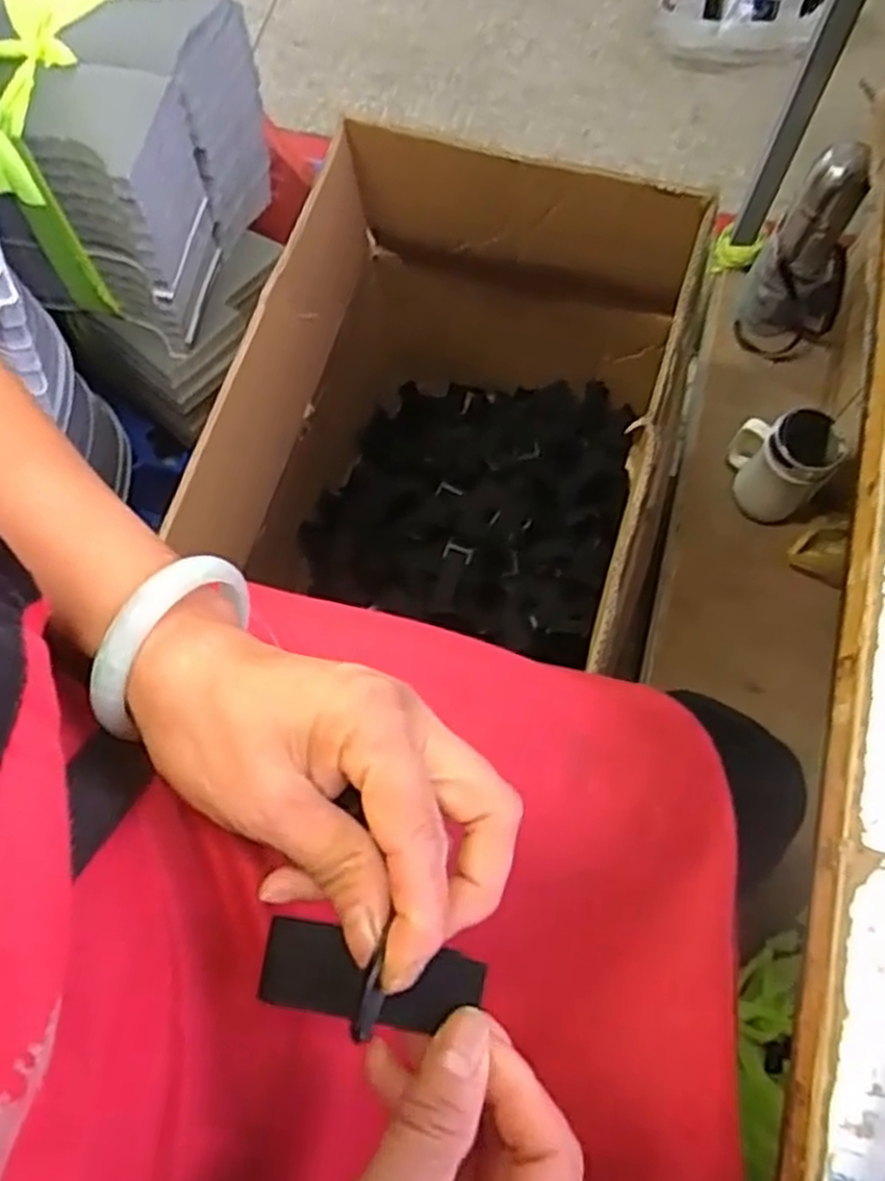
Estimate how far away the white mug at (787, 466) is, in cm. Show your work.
Edges: (726, 457), (846, 456)
Real span ≈ 13.3 cm
Span in pixels = sqrt((846 - 726)^2 + (457 - 456)^2) = 120 px
Focal length ≈ 820 px
Depth = focal length * real span / span in pixels = 820 * 13.3 / 120 = 90.9 cm
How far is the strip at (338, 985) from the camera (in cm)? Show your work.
Edges: (263, 962), (480, 1007)
Real span ≈ 6.8 cm
Span in pixels = sqrt((480 - 263)^2 + (1007 - 962)^2) = 222 px
Depth = focal length * real span / span in pixels = 820 * 6.8 / 222 = 25.1 cm
